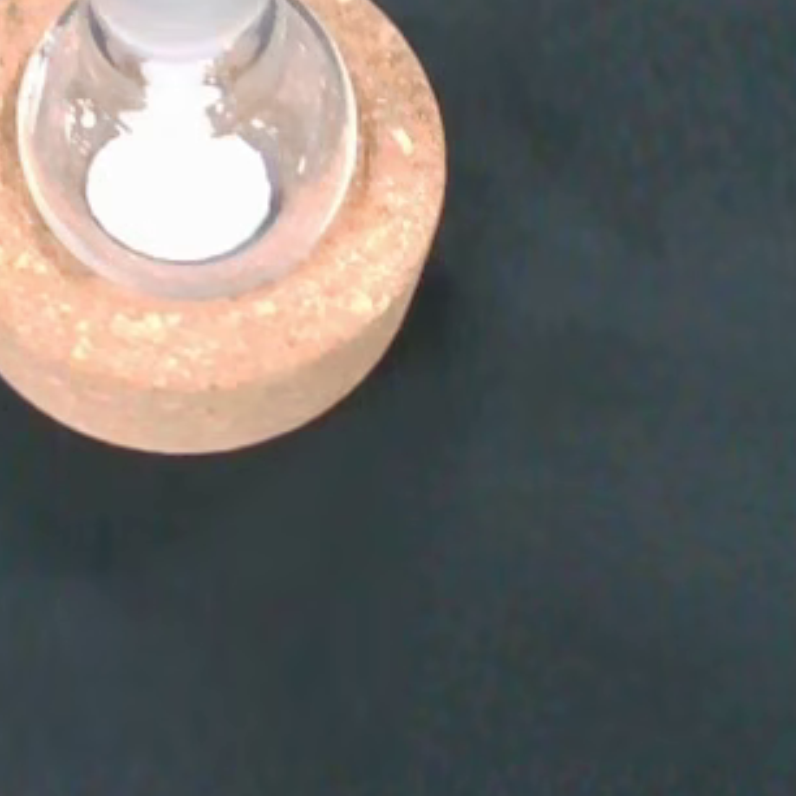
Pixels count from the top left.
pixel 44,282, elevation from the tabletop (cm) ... 3
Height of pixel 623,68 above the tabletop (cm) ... 0
